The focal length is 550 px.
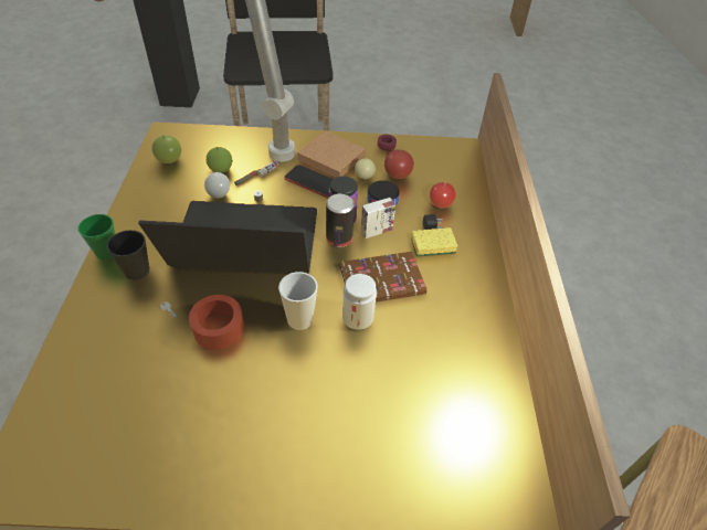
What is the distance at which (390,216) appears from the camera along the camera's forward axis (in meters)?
1.350

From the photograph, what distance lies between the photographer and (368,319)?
3.803 feet

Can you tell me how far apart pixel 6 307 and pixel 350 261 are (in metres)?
1.396

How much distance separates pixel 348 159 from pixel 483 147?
0.406 m

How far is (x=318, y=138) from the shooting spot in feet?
5.244

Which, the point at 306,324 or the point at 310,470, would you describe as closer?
the point at 310,470

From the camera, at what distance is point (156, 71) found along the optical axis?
105.33 inches

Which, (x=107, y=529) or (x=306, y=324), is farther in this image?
(x=306, y=324)

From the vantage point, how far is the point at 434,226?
137.4 centimetres

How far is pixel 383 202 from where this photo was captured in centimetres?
133.0

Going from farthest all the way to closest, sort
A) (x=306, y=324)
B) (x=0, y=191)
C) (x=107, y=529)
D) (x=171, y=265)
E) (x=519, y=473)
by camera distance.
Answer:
(x=0, y=191) > (x=171, y=265) > (x=306, y=324) > (x=519, y=473) > (x=107, y=529)

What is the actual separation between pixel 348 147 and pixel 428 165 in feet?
0.773

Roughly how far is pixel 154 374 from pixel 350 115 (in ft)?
6.715

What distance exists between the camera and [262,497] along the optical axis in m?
0.939

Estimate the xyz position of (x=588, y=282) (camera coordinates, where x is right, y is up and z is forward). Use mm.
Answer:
(914, -67, 2123)

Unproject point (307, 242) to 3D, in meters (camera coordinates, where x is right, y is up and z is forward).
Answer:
(-0.112, 0.055, 1.335)

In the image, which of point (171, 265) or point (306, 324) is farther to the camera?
point (171, 265)

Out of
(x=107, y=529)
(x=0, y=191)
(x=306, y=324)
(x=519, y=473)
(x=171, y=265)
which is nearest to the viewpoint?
(x=107, y=529)

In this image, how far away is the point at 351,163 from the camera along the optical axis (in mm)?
1543

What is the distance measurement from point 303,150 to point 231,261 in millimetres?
473

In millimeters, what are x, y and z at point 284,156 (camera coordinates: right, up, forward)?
(-195, 308, 1543)

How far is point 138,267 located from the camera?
122.2 cm

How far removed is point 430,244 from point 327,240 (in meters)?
0.251
